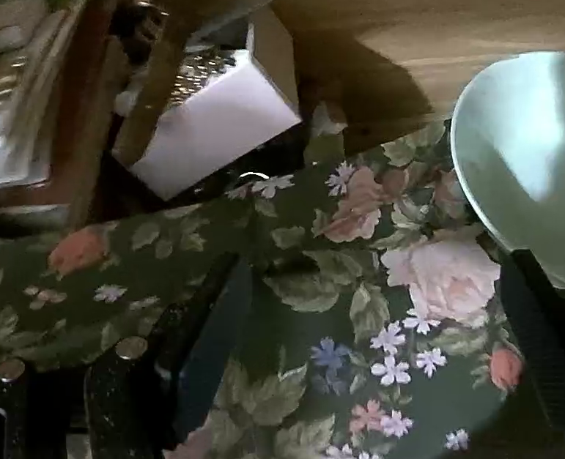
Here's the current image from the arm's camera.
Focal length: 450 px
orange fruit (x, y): orange fruit not visible
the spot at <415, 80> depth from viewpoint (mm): 240
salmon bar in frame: no
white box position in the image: <221, 118>
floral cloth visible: yes
